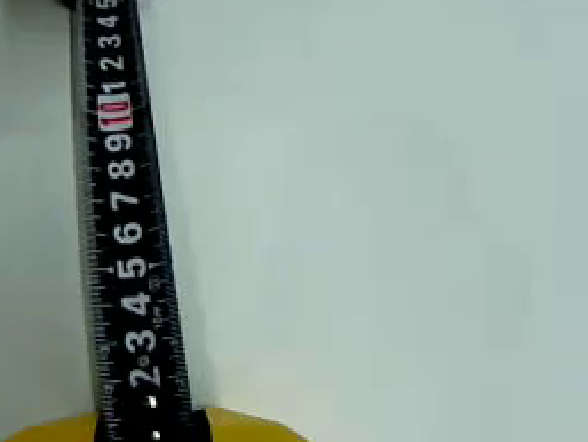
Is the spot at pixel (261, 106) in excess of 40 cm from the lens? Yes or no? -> no
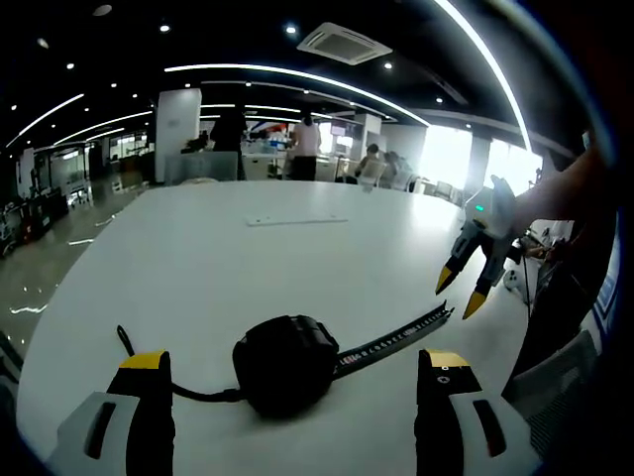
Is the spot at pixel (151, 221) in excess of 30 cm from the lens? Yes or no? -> yes
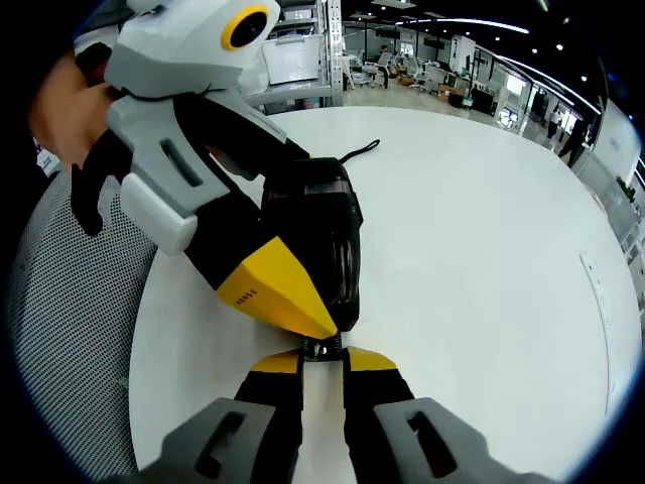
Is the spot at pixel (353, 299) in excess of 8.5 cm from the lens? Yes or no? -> yes
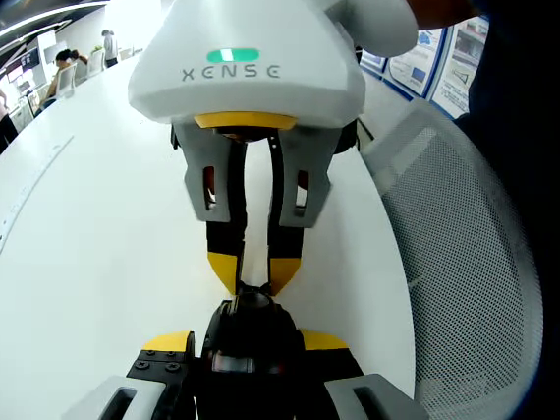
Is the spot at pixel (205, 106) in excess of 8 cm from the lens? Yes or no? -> no
